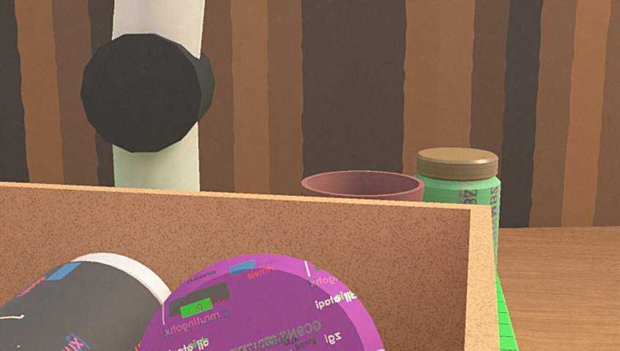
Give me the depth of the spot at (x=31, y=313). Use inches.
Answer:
Approximately 12.4 inches
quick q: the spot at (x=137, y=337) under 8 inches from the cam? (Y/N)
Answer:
N
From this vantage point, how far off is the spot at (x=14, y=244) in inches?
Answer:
Approximately 18.0 inches
